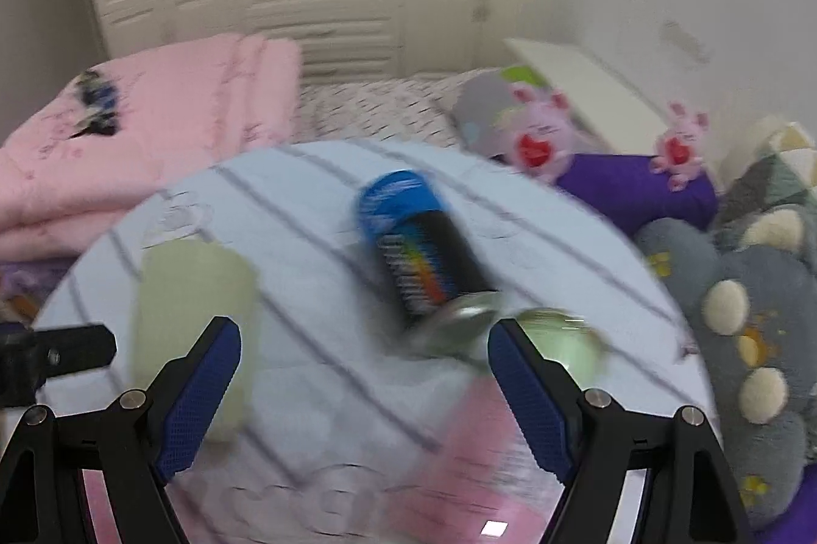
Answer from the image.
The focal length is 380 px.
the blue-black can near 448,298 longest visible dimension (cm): 12.3
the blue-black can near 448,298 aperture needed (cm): 5.1
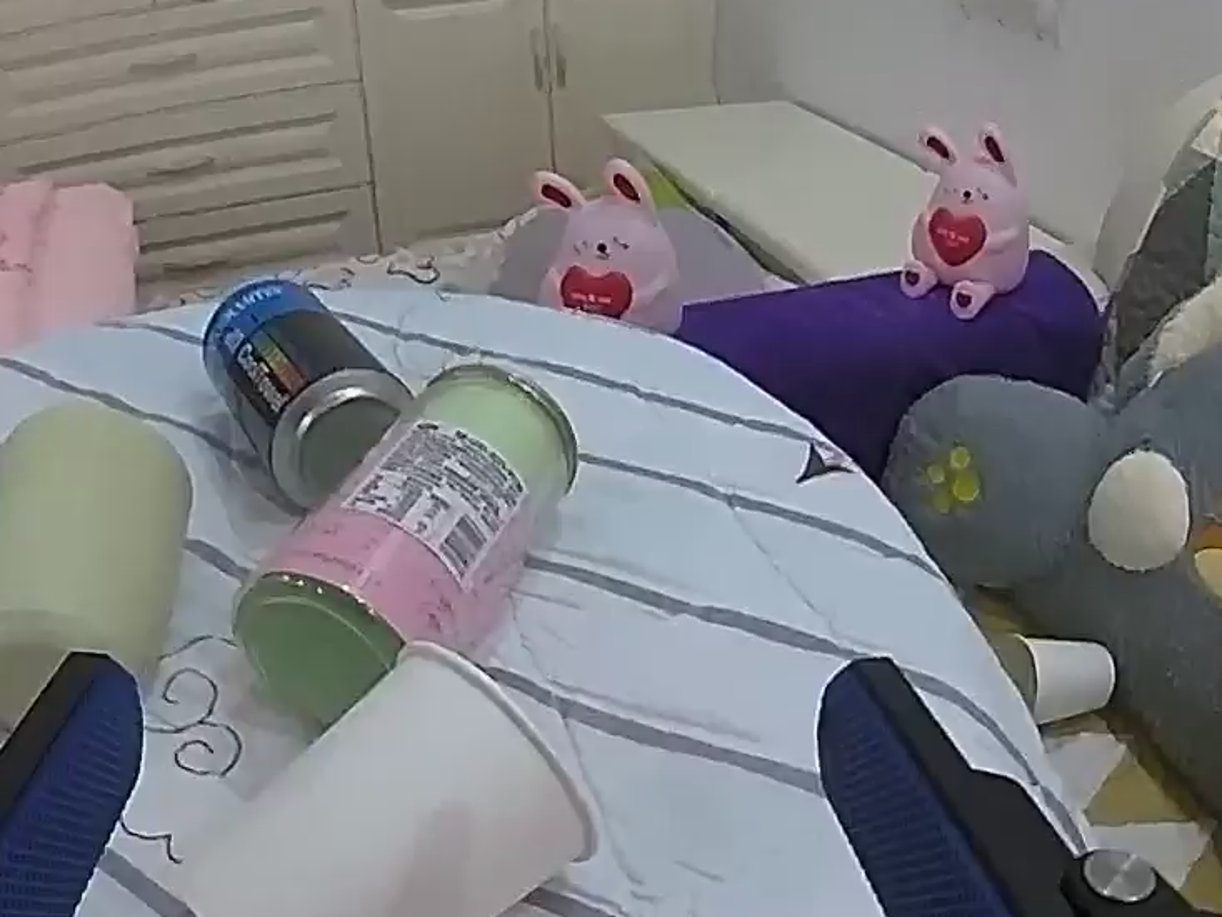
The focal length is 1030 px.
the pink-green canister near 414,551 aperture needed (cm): 6.3
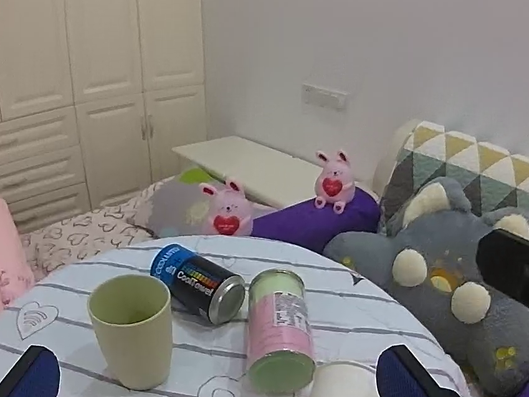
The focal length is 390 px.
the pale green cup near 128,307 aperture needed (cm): 7.0
